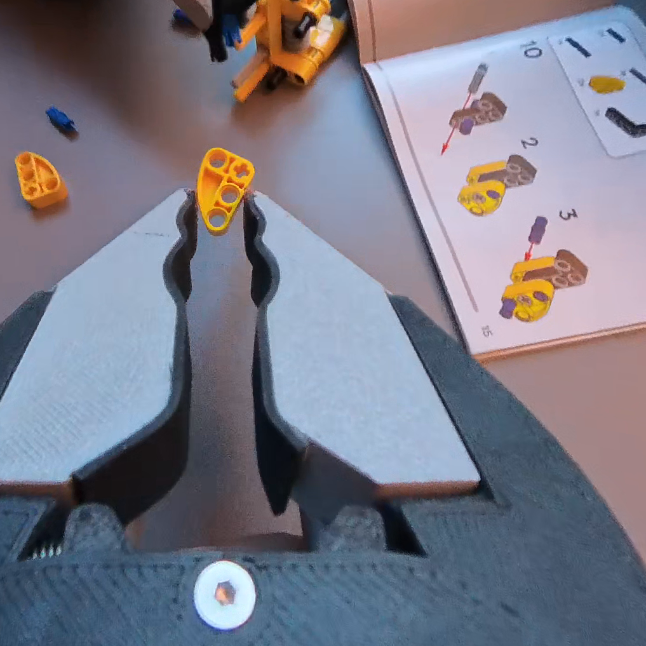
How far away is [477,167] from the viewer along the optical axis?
186mm

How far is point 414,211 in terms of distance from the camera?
0.184 meters

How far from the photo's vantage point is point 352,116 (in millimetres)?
194

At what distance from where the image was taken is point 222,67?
0.199 meters

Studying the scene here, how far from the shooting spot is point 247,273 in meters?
0.174

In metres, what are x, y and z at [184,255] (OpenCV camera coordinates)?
(-0.030, -0.015, 0.105)

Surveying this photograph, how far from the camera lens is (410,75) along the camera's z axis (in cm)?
19.2

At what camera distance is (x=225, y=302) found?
0.171 metres

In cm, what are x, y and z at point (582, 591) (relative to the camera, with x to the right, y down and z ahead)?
(2.6, 2.7, 6.6)

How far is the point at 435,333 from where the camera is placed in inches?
3.68

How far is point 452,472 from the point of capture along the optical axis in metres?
0.074

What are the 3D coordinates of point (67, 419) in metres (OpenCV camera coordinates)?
(-0.036, 0.013, 0.069)
